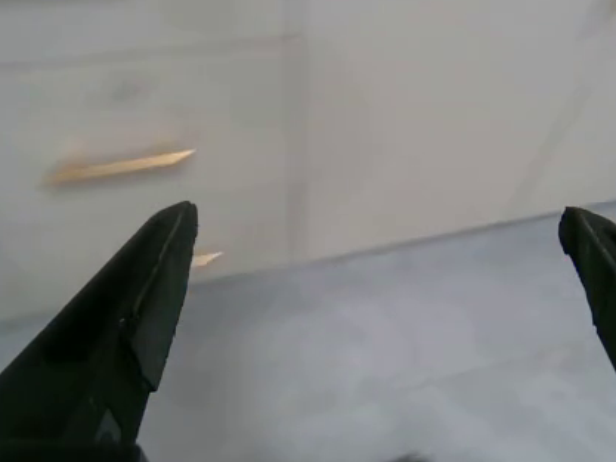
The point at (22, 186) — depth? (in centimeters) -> 54.8
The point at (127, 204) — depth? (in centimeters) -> 61.3
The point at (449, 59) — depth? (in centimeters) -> 57.3
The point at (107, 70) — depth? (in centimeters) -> 46.6
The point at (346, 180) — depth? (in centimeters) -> 70.2
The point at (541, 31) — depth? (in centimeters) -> 57.6
